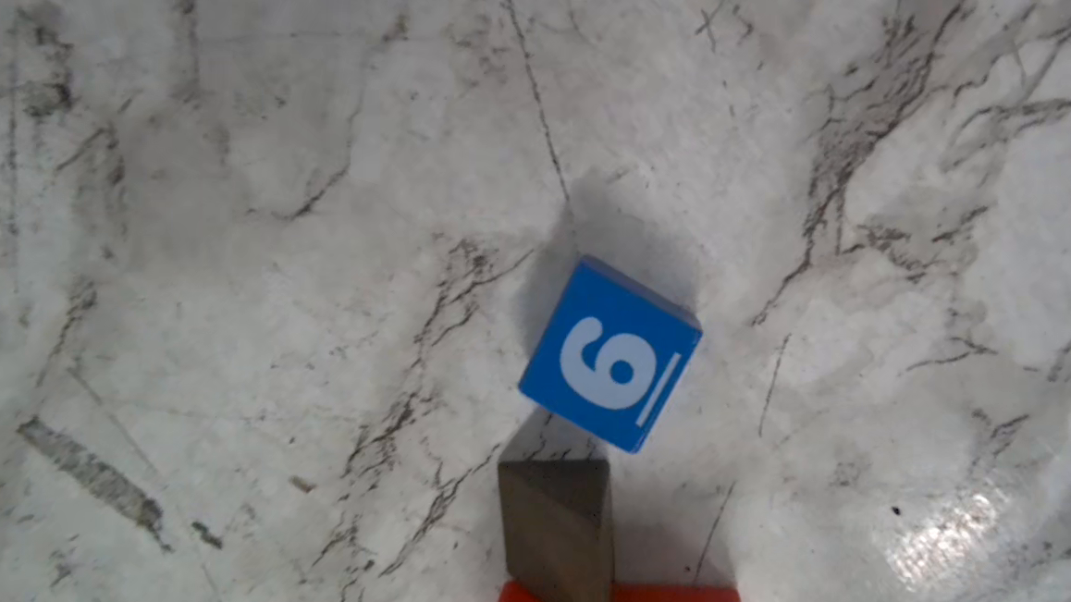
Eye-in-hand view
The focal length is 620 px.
- the light blue block depth from viewpoint (centimetres): 13.0
- the light blue block_width (centimetres): 2.9
